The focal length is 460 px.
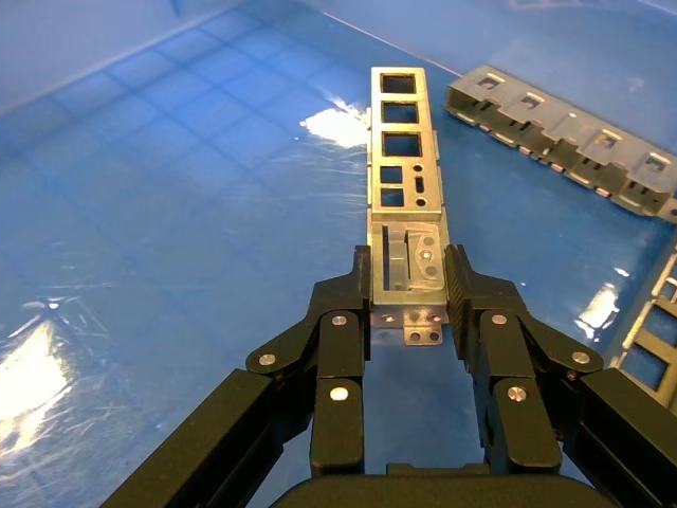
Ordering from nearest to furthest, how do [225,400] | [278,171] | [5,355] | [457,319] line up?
[225,400]
[457,319]
[5,355]
[278,171]

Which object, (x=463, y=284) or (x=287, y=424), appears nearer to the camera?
(x=287, y=424)

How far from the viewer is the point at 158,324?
177 mm

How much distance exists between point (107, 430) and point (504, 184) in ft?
0.608

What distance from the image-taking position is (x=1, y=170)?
0.734 feet

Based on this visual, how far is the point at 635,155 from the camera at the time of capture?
19.5 cm

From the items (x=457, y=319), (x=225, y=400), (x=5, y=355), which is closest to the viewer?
(x=225, y=400)

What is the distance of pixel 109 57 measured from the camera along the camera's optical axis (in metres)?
0.269

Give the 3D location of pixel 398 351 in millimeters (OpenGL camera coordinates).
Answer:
(22, -36, -166)

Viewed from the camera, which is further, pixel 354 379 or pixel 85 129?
pixel 85 129

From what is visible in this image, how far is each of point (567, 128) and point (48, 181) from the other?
0.781 ft

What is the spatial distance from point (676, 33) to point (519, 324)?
0.152 m

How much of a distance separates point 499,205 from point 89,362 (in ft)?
0.572

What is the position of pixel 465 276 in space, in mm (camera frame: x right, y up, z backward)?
(40, -7, -141)

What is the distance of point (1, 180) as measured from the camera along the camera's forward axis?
220 mm

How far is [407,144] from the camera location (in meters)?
0.206

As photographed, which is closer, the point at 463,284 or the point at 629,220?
the point at 463,284

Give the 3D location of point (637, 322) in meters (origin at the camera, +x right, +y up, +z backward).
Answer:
(0.113, -0.026, -0.163)

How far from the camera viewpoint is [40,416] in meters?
0.160

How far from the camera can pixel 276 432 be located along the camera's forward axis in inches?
4.20

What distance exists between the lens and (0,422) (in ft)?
0.524

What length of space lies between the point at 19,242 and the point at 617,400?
0.723ft

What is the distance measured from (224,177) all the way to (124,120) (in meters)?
0.068
